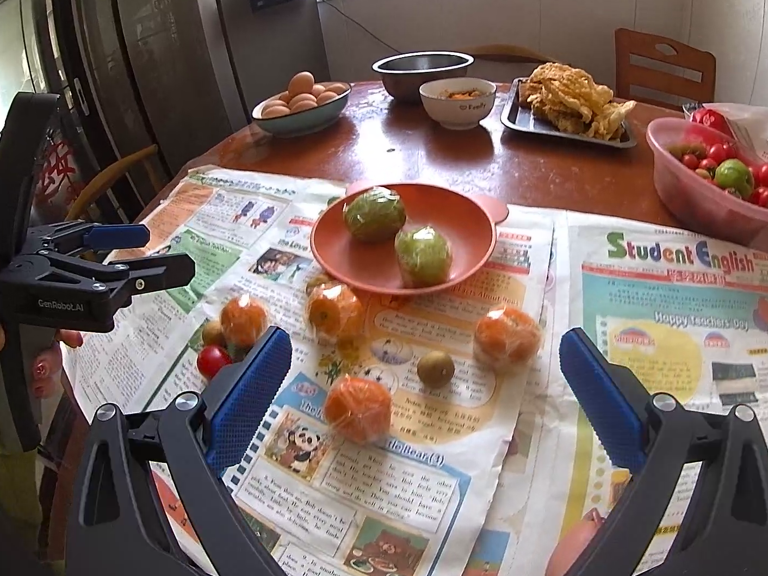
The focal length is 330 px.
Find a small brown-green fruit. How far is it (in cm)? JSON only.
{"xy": [435, 369], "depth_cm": 18.7}
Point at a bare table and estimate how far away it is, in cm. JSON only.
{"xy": [428, 158], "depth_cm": 41.8}
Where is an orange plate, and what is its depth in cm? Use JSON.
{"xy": [341, 255], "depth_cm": 28.5}
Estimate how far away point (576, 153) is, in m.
0.407
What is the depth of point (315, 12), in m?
1.046
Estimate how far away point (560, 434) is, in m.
0.164
